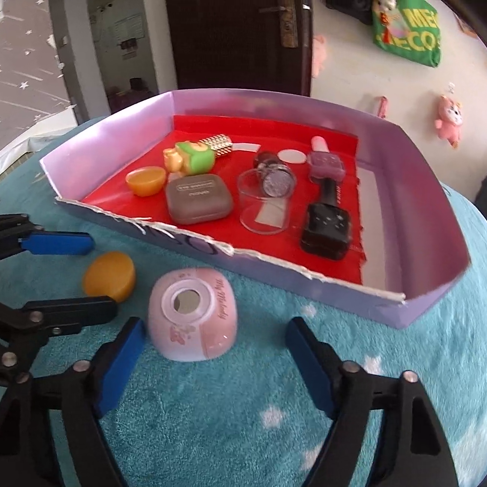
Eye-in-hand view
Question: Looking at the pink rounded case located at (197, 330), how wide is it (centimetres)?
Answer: 4

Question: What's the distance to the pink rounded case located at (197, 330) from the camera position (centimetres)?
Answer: 10

